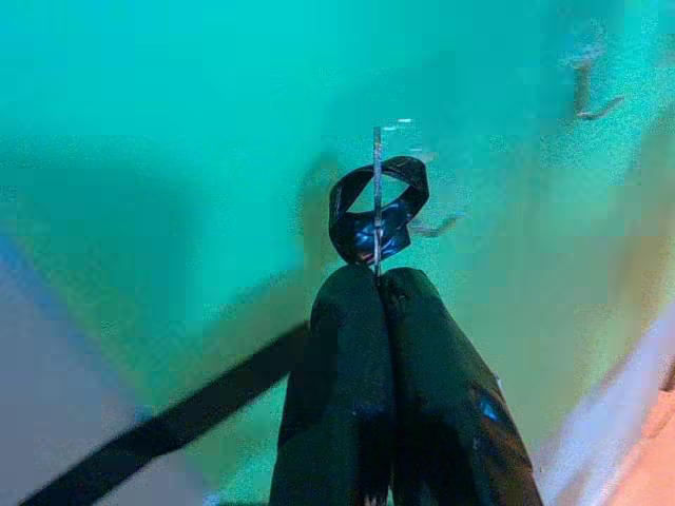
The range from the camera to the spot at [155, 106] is 8.9 cm.
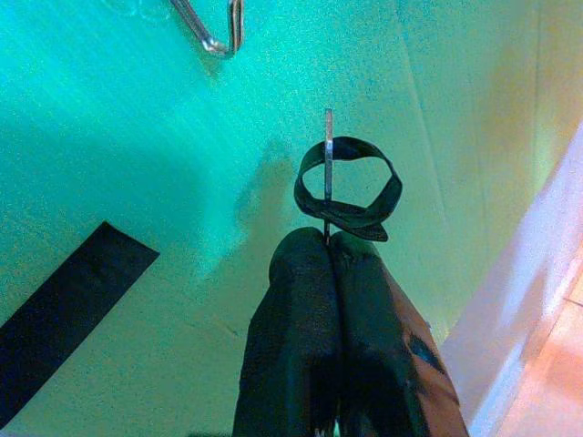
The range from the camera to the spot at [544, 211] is 40.6 cm.
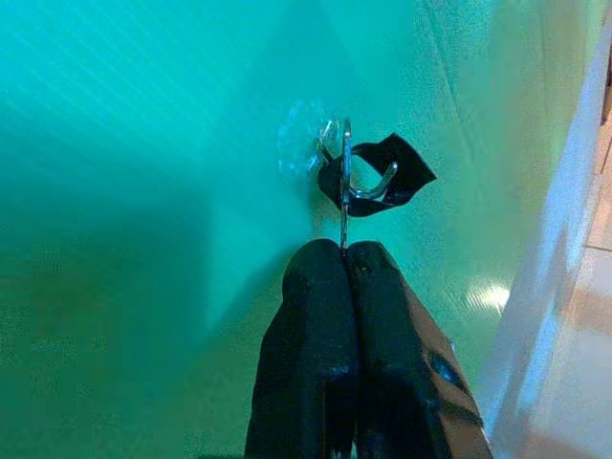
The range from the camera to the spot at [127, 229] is 7.7 cm.
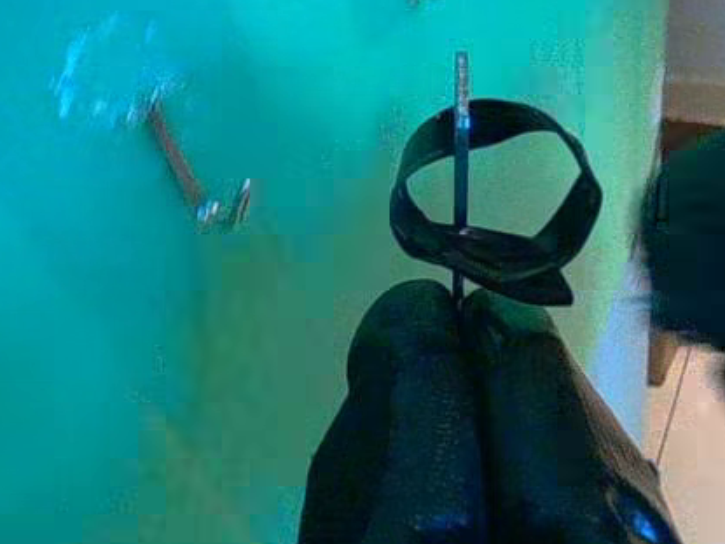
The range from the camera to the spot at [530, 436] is 6.5 cm.
